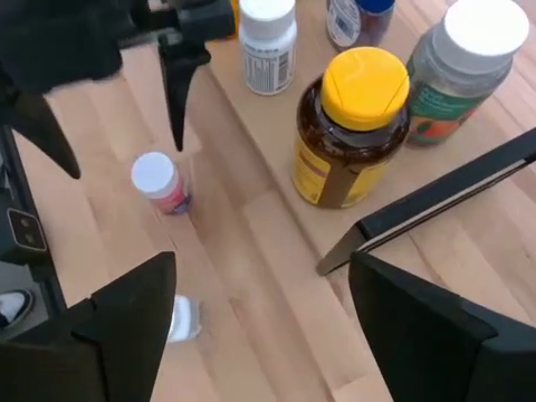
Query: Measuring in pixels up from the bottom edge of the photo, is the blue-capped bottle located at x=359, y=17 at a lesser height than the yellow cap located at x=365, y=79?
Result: No
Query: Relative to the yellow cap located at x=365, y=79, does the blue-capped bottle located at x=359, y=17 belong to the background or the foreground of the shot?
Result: The background
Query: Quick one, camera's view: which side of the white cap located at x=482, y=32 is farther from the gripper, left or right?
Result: Right
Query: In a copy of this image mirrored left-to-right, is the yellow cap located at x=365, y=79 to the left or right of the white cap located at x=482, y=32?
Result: Right
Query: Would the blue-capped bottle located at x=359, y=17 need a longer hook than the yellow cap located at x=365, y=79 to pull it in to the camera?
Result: Yes
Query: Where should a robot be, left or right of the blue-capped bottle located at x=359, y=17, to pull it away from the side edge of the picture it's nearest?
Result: Left
